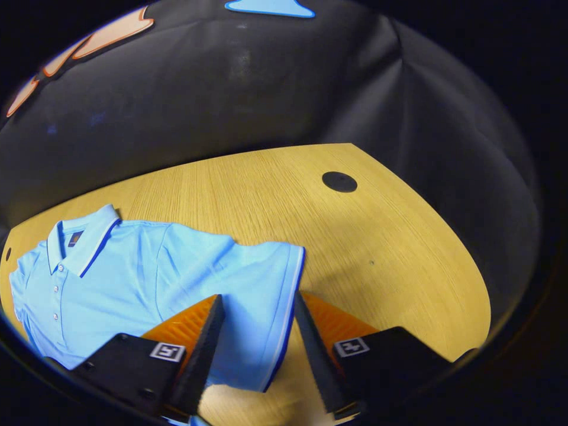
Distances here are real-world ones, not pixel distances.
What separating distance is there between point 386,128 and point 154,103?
0.569 metres

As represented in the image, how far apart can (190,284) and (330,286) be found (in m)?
0.115

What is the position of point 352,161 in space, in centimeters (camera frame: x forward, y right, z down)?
(30.4, 12.1, -10.0)

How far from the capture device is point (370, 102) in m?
0.380

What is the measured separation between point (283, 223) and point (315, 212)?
4.0 centimetres

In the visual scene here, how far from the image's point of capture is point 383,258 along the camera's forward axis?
0.530ft

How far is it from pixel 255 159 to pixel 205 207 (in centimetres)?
13.1

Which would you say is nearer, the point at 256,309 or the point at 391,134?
the point at 256,309

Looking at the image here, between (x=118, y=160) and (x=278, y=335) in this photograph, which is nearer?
(x=278, y=335)

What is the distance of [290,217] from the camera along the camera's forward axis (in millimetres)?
192

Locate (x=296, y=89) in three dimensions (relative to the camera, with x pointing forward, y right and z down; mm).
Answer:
(281, 33, -259)

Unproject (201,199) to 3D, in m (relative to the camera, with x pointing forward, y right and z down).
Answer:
(0.204, -0.095, -0.019)

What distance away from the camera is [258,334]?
0.106 metres

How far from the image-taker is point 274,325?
112 mm

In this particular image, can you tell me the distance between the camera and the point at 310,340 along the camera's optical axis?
0.082m

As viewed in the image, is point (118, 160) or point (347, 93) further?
point (347, 93)

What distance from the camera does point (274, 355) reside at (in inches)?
3.68

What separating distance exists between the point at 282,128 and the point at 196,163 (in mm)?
179

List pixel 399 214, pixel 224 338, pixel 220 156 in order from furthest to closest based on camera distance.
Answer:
pixel 220 156 → pixel 399 214 → pixel 224 338

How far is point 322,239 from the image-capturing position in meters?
0.174

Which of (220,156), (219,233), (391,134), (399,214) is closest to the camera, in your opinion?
(219,233)

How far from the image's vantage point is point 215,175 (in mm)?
242

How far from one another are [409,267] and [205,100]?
1.204 feet
